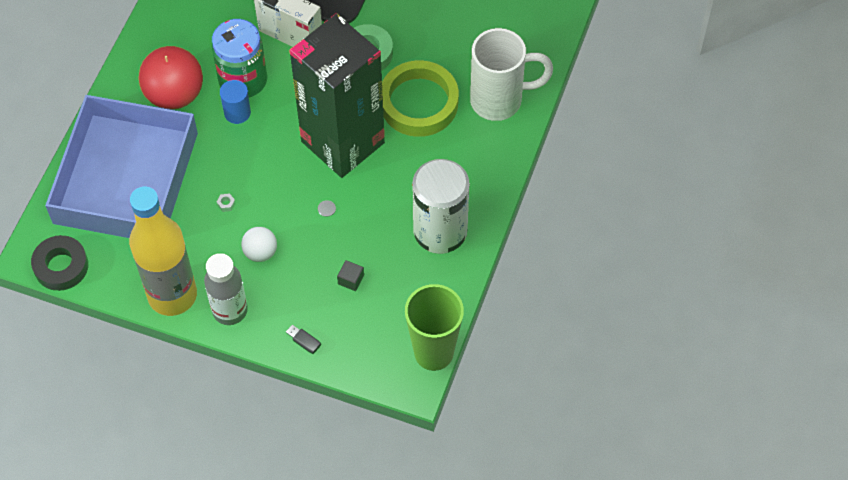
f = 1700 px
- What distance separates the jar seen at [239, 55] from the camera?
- about 6.9 feet
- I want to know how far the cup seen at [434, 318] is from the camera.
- about 6.5 feet
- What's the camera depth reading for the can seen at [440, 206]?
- about 6.4 feet
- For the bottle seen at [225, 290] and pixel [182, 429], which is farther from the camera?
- pixel [182, 429]
